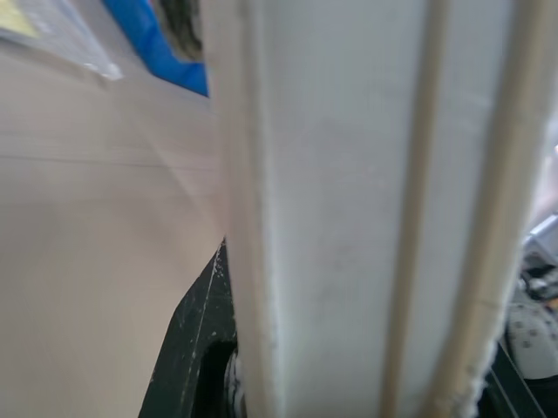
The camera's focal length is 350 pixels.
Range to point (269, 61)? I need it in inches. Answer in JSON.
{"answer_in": 1.8}
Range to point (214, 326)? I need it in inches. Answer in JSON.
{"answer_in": 2.4}
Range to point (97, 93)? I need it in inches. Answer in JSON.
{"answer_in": 14.5}
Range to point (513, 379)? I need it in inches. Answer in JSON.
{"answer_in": 2.5}
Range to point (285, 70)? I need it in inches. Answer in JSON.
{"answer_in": 1.8}
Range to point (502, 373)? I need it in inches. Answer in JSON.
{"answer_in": 2.5}
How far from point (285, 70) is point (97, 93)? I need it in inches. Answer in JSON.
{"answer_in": 15.5}
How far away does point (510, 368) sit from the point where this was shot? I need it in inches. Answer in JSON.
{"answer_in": 2.5}
